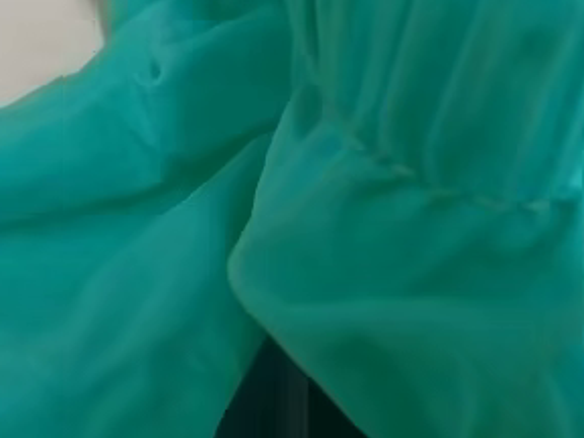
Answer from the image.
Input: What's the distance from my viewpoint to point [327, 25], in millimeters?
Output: ~67 millimeters
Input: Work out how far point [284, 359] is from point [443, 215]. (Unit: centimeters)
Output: ~1.7 centimeters
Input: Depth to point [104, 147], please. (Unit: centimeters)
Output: ~10.7 centimeters
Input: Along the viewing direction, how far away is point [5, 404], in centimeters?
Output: ~9.8 centimeters
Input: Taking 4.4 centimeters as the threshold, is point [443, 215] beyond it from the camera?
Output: Yes
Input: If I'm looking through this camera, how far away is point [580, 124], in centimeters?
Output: ~5.9 centimeters
